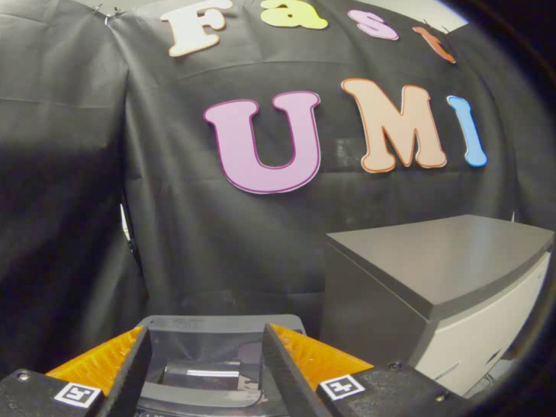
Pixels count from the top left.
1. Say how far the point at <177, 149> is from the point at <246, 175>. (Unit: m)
0.130
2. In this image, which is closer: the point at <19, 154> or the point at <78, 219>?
point at <19, 154>
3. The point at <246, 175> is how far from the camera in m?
0.402
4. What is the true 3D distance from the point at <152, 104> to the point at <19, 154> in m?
0.256
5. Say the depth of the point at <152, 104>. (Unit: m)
0.375
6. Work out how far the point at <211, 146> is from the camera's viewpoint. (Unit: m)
0.405
